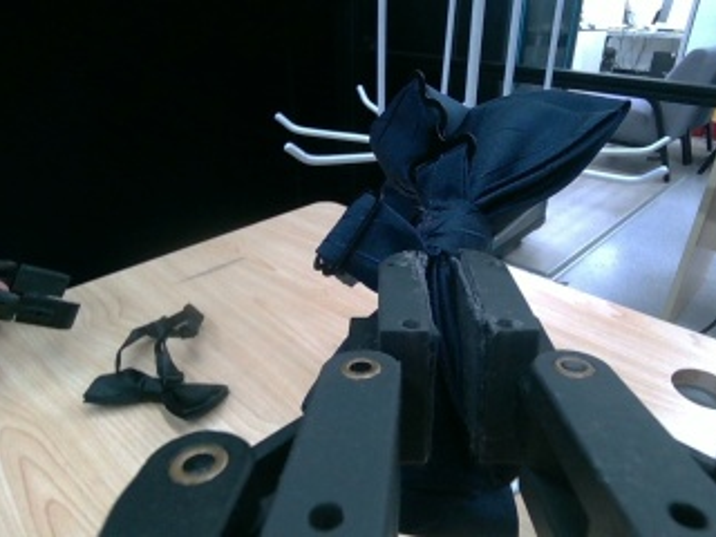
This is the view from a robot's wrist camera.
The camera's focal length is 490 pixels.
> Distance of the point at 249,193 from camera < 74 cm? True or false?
false
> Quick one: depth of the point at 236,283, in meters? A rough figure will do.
0.54 m
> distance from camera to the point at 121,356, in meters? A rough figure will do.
0.44 m
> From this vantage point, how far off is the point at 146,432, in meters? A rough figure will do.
0.36 m
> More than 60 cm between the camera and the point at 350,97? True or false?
true
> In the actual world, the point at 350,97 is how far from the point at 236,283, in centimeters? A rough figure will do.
104 cm
